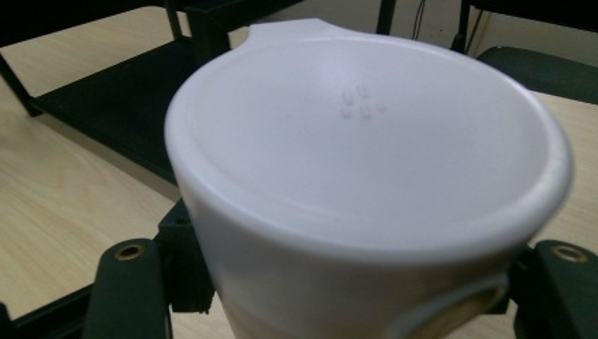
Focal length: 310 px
Q1. How far away from the viewer does the point at (98, 171) sit?
(1) 47 mm
(2) 83 mm
(3) 145 mm
(4) 256 mm
A1. (4) 256 mm

Q2. How far off is the point at (33, 188) from the point at (65, 167)?
(1) 106 mm
(2) 54 mm
(3) 28 mm
(4) 14 mm
A2. (3) 28 mm

Q3. Depth difference? the point at (583, 47) vs. the point at (65, 167).
(1) 838 mm
(2) 386 mm
A3. (1) 838 mm

Q4. Looking at this photo, what's the depth of the point at (33, 188)?
(1) 386 mm
(2) 240 mm
A4. (2) 240 mm

